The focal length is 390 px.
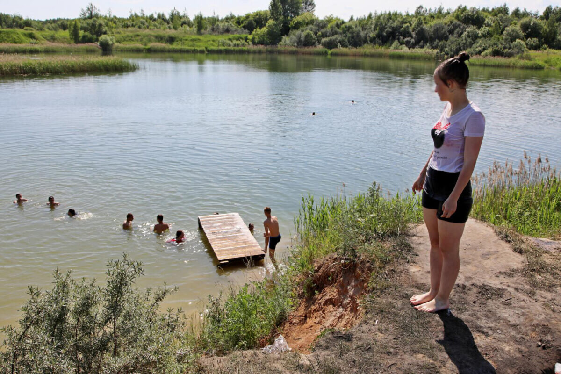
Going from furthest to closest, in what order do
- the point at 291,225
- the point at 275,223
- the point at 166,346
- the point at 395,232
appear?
the point at 291,225 → the point at 275,223 → the point at 395,232 → the point at 166,346

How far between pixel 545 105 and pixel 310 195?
2228cm

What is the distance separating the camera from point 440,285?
403 centimetres

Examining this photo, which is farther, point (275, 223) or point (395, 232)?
point (275, 223)

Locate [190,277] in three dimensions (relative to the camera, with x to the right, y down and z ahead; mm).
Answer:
(-1862, 1862, 8086)

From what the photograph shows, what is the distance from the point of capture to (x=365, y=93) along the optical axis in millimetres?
31641

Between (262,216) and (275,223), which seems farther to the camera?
(262,216)

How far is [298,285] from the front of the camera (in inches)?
232

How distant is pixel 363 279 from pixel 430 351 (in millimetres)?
1443

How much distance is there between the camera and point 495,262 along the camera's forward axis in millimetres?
5023

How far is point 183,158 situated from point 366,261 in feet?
37.8

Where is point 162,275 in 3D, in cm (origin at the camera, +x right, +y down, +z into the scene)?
(-244, 182, 812)

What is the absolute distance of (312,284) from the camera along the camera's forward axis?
573cm

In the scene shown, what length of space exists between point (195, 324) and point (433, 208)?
3948mm

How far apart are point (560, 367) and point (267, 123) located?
62.0 feet

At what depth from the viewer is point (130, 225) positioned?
9.95 meters

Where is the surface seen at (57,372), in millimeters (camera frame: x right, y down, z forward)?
(-1776, 1475, 3125)

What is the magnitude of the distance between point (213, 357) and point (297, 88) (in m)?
32.1

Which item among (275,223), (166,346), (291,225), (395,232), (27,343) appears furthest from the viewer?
(291,225)

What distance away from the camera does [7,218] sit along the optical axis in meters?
10.2

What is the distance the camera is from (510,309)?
4148 mm

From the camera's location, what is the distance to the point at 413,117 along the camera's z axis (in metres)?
22.7

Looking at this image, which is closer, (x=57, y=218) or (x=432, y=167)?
(x=432, y=167)
